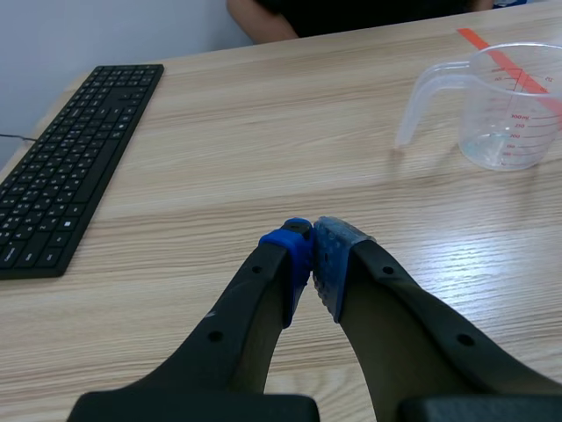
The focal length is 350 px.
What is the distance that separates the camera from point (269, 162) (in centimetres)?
37.1

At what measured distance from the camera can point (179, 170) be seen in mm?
378

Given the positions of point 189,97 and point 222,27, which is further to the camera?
point 222,27

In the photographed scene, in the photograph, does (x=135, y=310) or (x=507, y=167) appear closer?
(x=135, y=310)

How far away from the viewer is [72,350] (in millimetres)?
249

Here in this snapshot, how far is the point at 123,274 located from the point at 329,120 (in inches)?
10.94

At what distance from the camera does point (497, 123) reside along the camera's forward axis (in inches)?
11.07

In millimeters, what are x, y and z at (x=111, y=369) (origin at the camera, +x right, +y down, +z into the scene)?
(-119, 105, 236)

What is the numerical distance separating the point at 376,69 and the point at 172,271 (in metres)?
0.392

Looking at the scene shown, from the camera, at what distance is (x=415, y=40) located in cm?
52.9

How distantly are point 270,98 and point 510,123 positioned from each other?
0.290m

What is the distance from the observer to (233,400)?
0.042m

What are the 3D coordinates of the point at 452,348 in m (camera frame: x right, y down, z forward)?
(0.028, 0.022, 0.057)

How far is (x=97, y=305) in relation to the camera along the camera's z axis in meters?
0.272

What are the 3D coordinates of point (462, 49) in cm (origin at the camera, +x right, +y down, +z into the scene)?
(25.6, -24.2, 49.1)

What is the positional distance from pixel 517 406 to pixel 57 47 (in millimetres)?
732

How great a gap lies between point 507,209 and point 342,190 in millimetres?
140

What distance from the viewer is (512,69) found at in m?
0.310

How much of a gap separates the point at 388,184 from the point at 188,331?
217 mm

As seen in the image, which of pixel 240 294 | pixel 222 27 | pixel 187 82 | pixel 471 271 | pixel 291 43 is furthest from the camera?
pixel 222 27

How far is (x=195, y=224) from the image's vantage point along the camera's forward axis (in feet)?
1.050

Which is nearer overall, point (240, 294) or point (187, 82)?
point (240, 294)

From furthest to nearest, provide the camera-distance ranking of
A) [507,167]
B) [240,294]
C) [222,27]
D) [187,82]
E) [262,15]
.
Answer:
[222,27], [262,15], [187,82], [507,167], [240,294]
